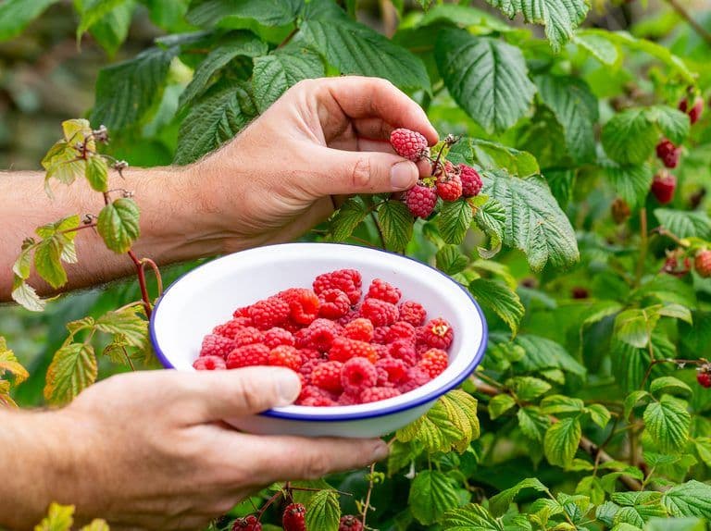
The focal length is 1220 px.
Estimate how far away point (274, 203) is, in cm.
72.4
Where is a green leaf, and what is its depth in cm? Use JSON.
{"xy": [364, 52], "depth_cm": 77.6}
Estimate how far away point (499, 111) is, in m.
0.774
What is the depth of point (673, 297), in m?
0.816
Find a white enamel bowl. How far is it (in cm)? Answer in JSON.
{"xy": [300, 271], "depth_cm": 68.3}
